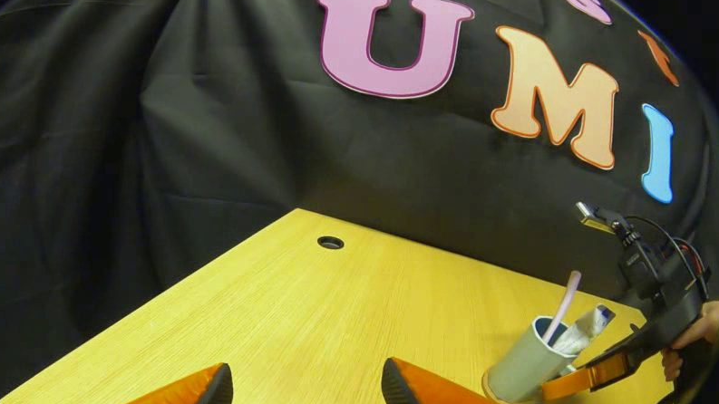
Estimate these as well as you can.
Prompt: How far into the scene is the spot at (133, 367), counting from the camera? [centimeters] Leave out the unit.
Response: 17.1

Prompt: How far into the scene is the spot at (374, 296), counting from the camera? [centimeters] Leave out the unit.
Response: 40.3

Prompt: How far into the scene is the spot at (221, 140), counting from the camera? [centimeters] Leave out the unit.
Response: 59.9

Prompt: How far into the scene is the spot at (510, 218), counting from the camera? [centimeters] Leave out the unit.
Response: 58.2

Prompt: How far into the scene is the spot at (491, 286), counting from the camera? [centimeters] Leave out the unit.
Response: 50.7

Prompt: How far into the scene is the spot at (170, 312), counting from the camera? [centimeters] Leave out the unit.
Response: 26.3

